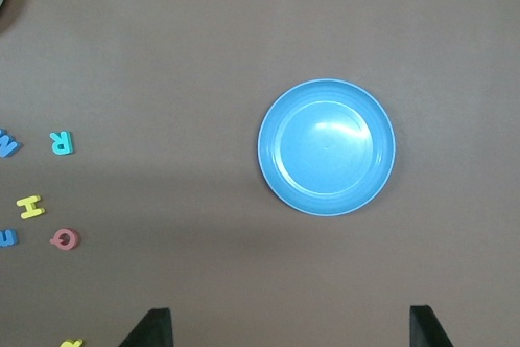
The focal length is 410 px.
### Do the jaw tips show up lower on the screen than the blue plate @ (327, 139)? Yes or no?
yes

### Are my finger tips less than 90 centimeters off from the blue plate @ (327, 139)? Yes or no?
yes

